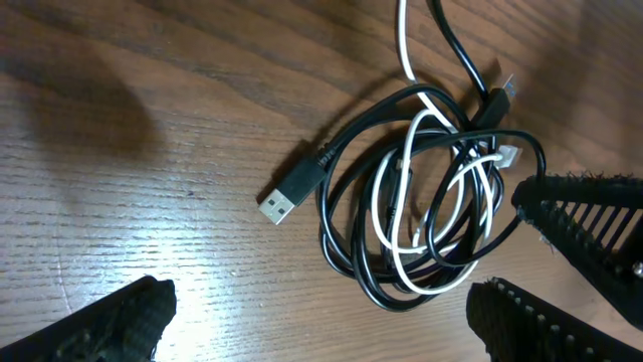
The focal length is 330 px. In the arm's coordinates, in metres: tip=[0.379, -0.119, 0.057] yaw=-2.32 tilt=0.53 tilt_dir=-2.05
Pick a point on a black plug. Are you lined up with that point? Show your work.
Black plug: pixel (293, 191)
Spot straight below the gripper: (250, 213)
Offset right in the image ≈ 0.019 m
Offset up in the image ≈ 0.011 m
Image right, in the arm's axes = (cos(yaw), sin(yaw)) = (cos(-2.32), sin(-2.32)) = (-0.681, -0.732)
Image up, in the arm's axes = (-sin(yaw), cos(yaw)) = (0.732, -0.681)
Move = offset right × image right + offset up × image up = 0.019 × (-0.681, -0.732) + 0.011 × (0.732, -0.681) = (-0.005, -0.021) m
Goal = tip + move = (0.379, -0.119) + (-0.005, -0.021) = (0.374, -0.140) m
Distance to move = √((-0.005)² + (-0.021)²) = 0.022 m
Lined up (within 0.02 m)? 0.022 ≥ 0.02, so no
